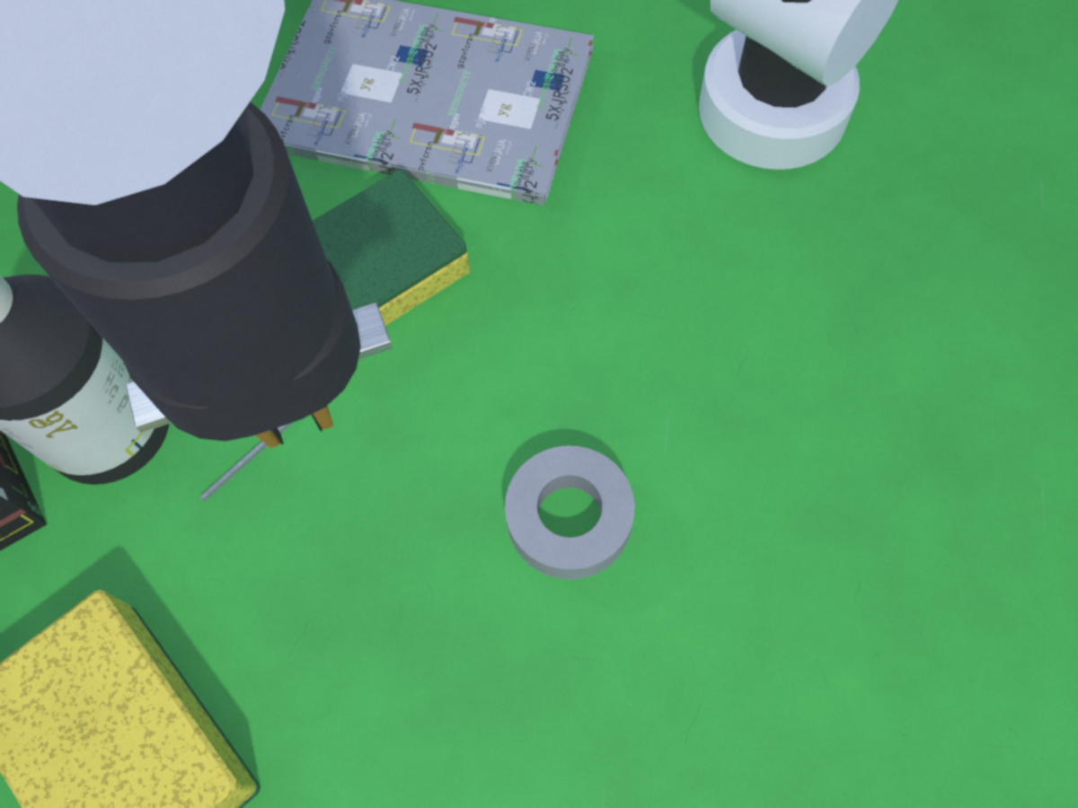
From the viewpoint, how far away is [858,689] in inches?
17.71

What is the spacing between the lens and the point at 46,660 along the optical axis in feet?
1.397

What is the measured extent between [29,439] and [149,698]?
0.132 meters

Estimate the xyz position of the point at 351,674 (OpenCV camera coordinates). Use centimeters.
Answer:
(-8.9, 12.8, 45.8)

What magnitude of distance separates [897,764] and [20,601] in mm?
425

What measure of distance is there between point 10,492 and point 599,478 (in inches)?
11.22

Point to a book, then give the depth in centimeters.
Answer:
[430,94], 59.1 centimeters

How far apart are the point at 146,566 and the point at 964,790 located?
15.72 inches

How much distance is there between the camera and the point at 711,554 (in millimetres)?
478

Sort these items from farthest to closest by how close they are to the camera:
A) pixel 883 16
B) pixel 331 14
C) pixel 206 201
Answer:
pixel 331 14, pixel 883 16, pixel 206 201

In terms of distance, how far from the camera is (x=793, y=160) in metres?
0.562

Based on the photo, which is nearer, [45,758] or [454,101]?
[45,758]

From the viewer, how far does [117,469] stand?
0.491 metres

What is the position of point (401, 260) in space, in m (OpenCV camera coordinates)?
(-0.075, -0.077, 0.522)

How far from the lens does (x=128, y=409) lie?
46.9cm

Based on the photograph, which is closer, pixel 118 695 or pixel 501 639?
pixel 118 695

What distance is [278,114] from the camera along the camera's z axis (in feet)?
1.927

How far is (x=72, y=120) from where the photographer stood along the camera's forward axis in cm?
17.1
